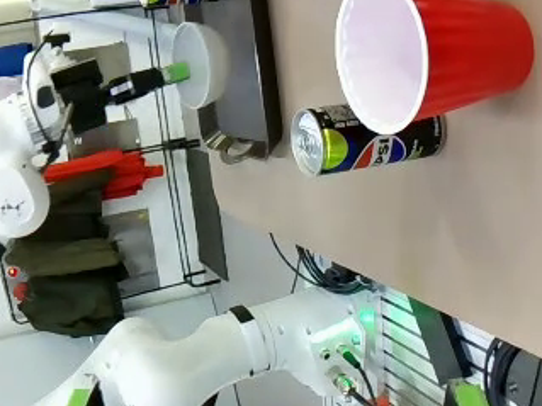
What's nearer the camera in this picture, the surface at (128, 24) or the surface at (379, 11)?
=> That would be the surface at (379, 11).
How far does the red cup near (427, 51) lie from the point of view of this shot?
=> Around 0.33 m.
Going by depth from the camera, is the surface at (158, 29) the nearer one relative to the surface at (269, 350)?
=> No
